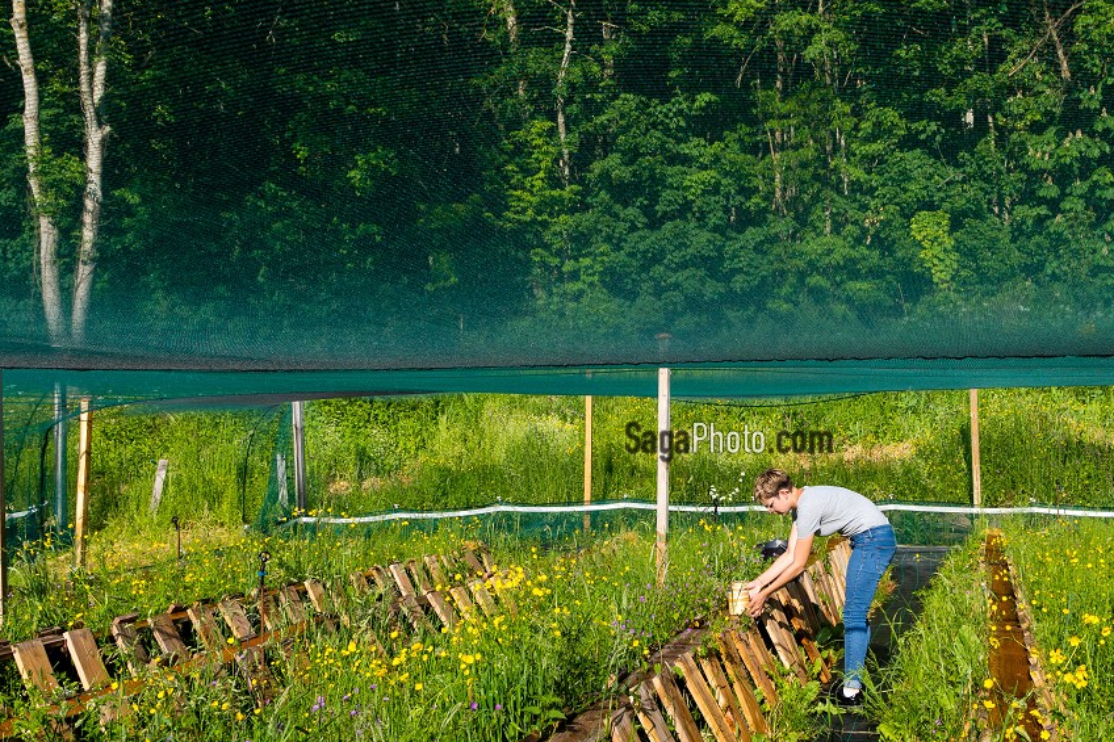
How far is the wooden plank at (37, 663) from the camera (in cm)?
467.2
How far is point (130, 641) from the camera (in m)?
5.230
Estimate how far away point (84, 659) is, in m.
4.863
